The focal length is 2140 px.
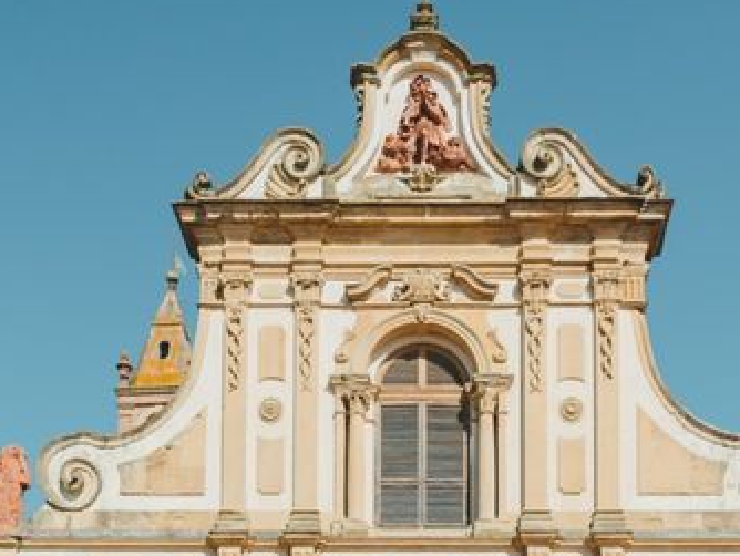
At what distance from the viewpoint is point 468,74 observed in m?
29.0

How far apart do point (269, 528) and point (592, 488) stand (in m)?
4.14

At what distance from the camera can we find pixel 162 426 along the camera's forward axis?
90.9 ft

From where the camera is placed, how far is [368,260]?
28.1 m

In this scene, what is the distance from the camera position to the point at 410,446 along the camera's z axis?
91.4 feet

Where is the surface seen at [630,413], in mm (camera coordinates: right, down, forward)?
(3347, 1735, 27409)

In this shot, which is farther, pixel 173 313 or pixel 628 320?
pixel 173 313

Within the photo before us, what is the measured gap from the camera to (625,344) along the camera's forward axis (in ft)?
90.5

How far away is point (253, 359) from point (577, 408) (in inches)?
167

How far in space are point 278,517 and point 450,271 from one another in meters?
3.91

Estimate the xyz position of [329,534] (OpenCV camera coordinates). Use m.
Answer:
(-0.52, 3.25, 26.99)

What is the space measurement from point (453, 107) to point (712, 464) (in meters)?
5.96

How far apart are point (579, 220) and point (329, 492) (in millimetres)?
4791

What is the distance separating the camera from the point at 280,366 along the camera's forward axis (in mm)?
27746

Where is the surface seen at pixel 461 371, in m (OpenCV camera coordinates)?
(1.20, 1.22, 27.98)

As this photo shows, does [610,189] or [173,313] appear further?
[173,313]

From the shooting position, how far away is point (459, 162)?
28.6 metres

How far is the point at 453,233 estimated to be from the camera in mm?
28085

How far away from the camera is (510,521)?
1063 inches

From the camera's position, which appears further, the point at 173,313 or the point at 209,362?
the point at 173,313

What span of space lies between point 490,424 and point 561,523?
159cm
